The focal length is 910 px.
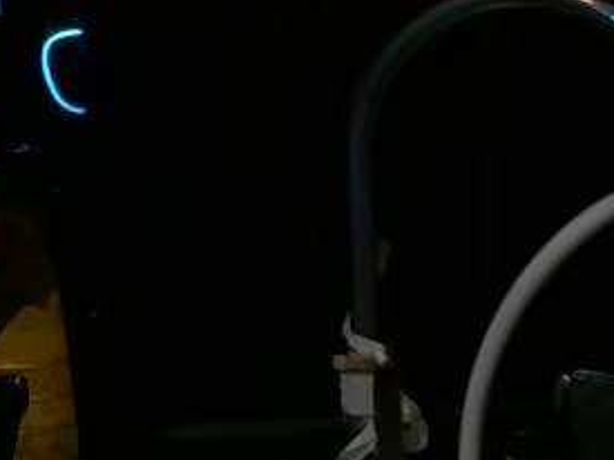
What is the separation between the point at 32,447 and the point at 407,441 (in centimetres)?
20.3

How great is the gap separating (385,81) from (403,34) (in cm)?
2.5

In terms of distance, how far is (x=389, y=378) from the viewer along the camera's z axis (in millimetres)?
455

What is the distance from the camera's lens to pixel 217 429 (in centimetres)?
55.4

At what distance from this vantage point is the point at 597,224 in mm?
400

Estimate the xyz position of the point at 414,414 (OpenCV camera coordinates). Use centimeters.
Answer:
(5.4, 9.5, 47.2)

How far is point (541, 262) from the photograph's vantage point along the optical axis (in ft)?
1.346

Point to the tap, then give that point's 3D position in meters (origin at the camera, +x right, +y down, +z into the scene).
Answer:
[365,193], at (0.029, -0.019, 0.475)

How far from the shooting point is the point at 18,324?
18.45 inches

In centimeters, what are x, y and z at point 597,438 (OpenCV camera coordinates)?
(3.1, 2.3, 10.1)

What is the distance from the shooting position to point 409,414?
47.0cm

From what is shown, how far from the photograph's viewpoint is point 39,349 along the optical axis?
0.472 meters

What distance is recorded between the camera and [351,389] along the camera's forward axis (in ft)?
1.617
